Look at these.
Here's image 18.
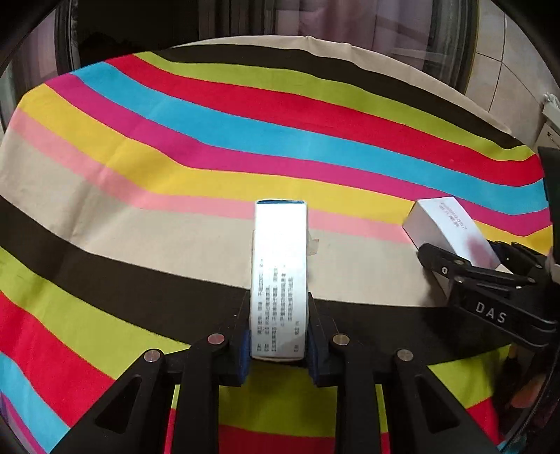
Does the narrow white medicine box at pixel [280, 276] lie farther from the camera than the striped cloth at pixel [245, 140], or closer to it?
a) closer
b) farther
a)
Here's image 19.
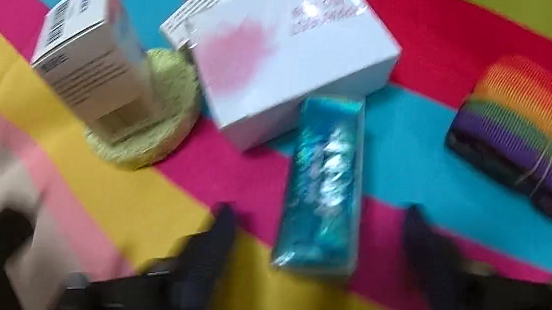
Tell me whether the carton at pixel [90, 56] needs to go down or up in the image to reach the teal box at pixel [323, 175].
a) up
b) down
b)
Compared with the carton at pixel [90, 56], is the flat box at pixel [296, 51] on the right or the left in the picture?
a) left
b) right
b)
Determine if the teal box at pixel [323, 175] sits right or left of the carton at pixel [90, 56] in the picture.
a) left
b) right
b)
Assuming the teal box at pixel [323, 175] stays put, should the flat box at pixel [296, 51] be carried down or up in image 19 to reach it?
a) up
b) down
b)
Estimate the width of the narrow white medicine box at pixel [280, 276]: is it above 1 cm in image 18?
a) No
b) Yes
b)
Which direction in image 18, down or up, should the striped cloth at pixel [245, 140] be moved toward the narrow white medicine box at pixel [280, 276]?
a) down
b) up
a)
